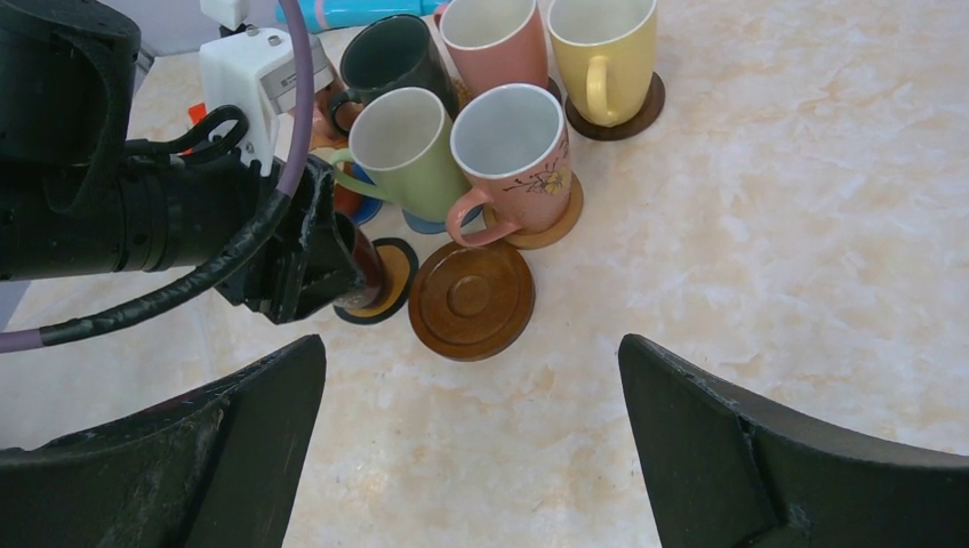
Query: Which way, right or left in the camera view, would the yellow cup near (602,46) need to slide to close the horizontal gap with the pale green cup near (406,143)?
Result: left
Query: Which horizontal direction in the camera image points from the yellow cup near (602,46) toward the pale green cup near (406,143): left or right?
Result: left
